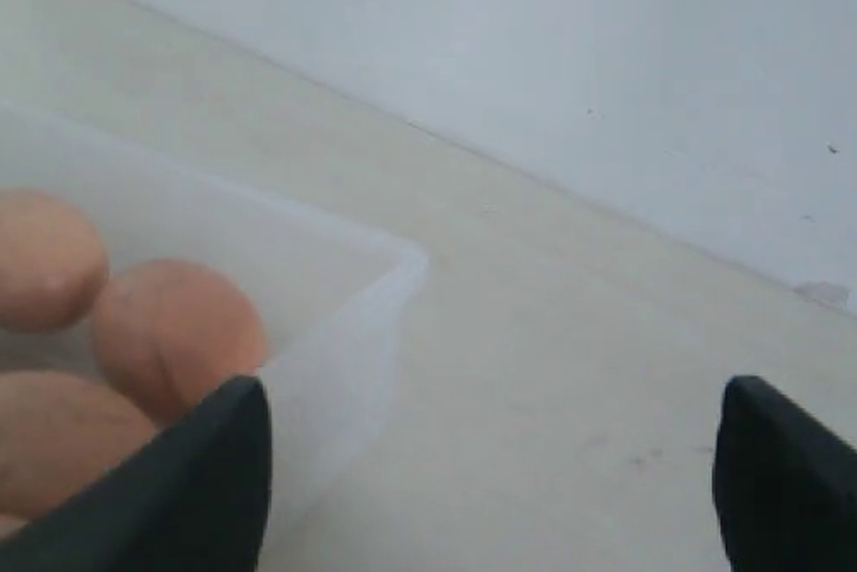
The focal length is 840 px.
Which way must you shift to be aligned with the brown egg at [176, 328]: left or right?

Hmm, left.

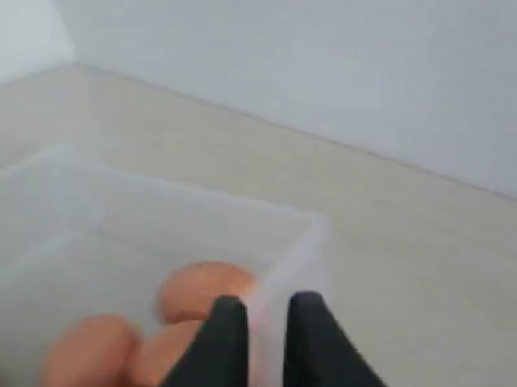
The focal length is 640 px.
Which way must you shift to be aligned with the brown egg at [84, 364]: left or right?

Hmm, left.

